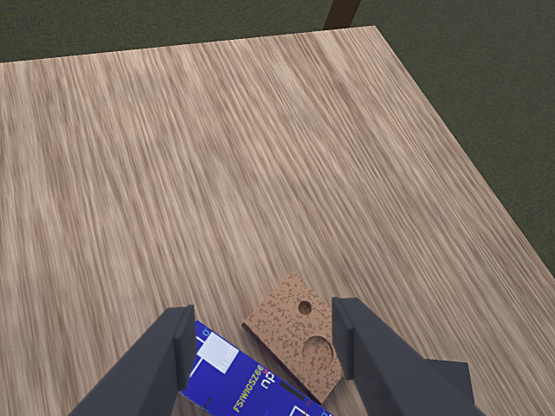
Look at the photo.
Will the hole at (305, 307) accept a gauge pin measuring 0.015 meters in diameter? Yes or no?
no
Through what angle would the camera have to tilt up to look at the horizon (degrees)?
60
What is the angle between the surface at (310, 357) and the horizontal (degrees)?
0
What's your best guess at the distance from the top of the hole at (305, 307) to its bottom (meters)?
0.008
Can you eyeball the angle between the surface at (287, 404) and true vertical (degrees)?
90
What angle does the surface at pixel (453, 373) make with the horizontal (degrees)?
0
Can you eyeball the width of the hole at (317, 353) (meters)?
0.022
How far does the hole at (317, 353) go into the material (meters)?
0.004
